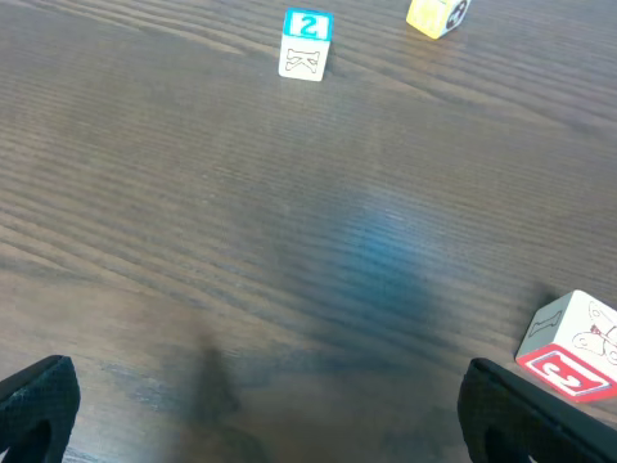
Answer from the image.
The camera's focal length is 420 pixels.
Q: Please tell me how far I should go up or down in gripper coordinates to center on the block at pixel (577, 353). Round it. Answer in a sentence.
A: Move the gripper 4 cm down.
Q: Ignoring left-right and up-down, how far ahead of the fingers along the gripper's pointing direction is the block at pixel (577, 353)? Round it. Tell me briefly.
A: Still 5 cm.
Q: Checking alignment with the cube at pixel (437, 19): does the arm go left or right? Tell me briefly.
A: Right for the cube at pixel (437, 19).
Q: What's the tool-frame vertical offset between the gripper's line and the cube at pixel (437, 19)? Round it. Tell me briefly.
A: Just 8 cm up.
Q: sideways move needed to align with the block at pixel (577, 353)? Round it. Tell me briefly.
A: About 12 cm right.
